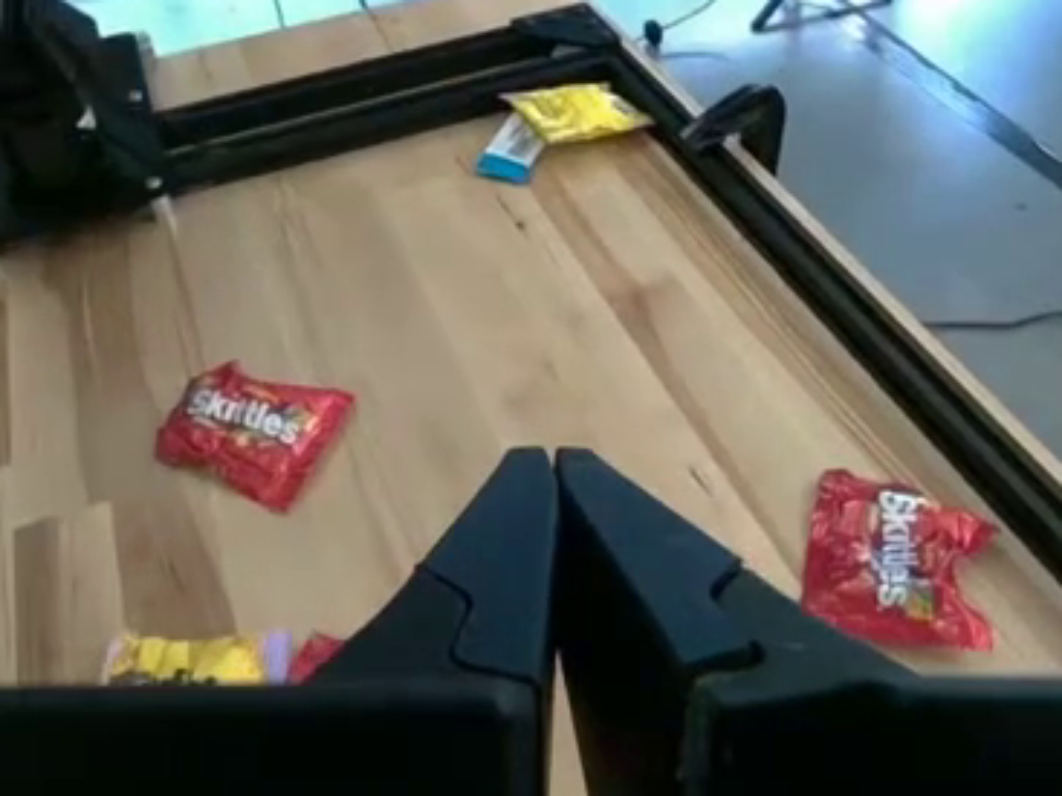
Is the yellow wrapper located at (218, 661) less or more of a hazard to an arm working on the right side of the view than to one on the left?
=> less
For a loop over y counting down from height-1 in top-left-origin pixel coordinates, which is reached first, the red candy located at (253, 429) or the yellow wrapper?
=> the yellow wrapper
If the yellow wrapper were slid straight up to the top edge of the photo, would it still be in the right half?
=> no
